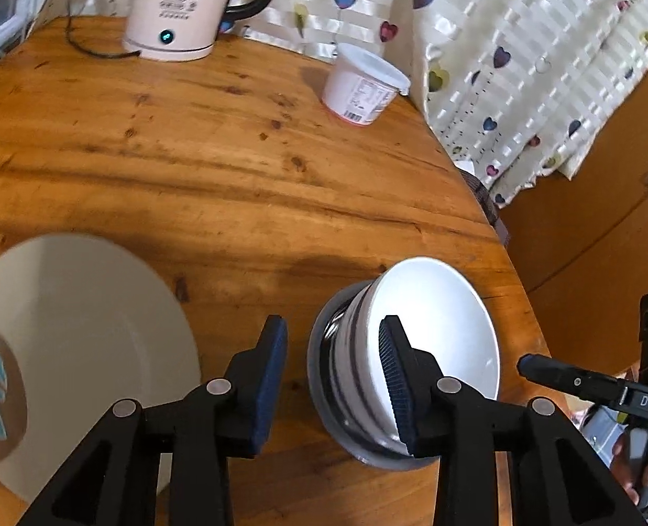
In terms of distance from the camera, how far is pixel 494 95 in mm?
734

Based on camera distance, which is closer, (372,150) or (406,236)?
(406,236)

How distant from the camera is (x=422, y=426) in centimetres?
6.6

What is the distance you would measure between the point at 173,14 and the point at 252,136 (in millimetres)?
210

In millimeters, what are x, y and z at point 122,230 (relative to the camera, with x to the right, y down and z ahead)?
(-144, -21, 198)

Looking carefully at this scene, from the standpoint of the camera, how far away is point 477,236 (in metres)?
0.415

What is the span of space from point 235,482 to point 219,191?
0.219 m

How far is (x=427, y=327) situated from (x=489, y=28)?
670 millimetres

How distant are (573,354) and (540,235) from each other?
420 millimetres

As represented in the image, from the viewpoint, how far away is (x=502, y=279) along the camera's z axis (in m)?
0.385

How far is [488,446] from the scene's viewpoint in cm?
5.4

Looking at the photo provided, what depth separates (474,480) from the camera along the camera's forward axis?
0.154 feet

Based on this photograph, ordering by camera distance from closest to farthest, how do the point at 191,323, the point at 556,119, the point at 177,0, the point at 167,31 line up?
the point at 191,323 → the point at 177,0 → the point at 167,31 → the point at 556,119

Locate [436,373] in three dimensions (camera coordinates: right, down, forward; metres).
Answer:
(0.032, 0.032, 0.084)

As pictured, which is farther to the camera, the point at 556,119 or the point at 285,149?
the point at 556,119

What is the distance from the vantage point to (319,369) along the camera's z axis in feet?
0.553

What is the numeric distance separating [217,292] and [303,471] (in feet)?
0.425

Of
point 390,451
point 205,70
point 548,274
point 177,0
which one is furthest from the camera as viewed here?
point 548,274

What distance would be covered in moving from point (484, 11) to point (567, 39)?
0.346 m

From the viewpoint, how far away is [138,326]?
0.478ft

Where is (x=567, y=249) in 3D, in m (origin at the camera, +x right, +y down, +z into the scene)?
(0.785, -0.029, 0.823)

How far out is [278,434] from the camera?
0.176 meters

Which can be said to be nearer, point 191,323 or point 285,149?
point 191,323
